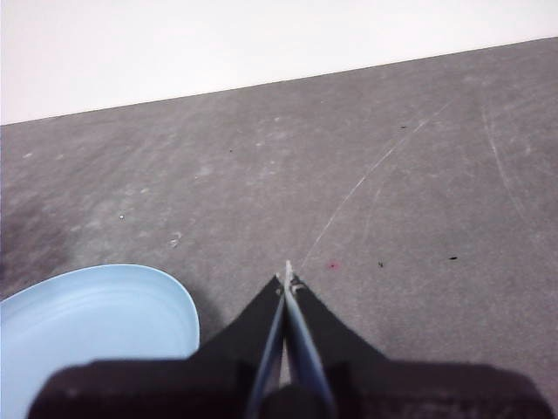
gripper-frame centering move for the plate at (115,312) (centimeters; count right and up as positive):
-13.1, -11.2
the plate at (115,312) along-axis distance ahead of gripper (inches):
5.5
